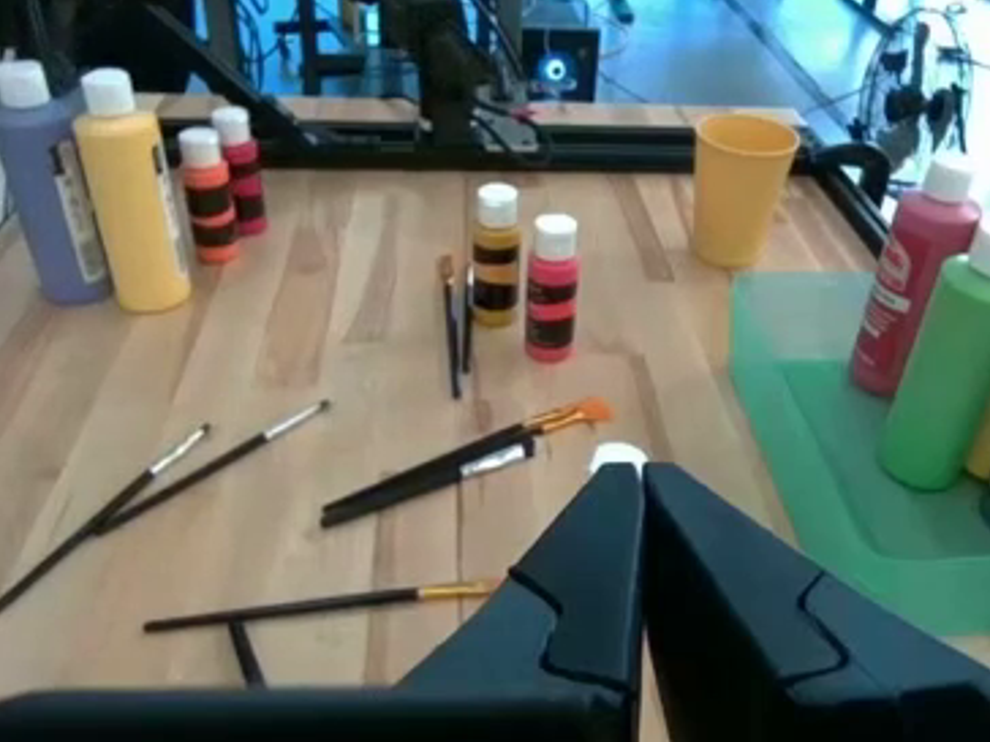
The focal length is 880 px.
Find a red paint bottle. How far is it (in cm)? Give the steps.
Position in the image: (550, 327)
Endpoints: (547, 360), (556, 217)
Apparent size = sqrt((556 - 547)^2 + (360 - 217)^2) = 143 px
Real size ≈ 9.8 cm
Distance = focal length * real size / apparent size = 880 * 9.8 / 143 = 60.3 cm
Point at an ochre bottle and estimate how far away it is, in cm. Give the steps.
Position in the image: (496, 202)
Endpoints: (491, 324), (499, 183)
Apparent size = sqrt((499 - 491)^2 + (324 - 183)^2) = 141 px
Real size ≈ 10.0 cm
Distance = focal length * real size / apparent size = 880 * 10.0 / 141 = 62.4 cm
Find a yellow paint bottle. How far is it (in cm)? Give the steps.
Position in the image: (121, 145)
Endpoints: (101, 68), (161, 308)
Apparent size = sqrt((161 - 101)^2 + (308 - 68)^2) = 247 px
Real size ≈ 16.1 cm
Distance = focal length * real size / apparent size = 880 * 16.1 / 247 = 57.4 cm
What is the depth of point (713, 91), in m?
3.247
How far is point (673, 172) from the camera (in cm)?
85.9
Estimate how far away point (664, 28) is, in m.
3.886
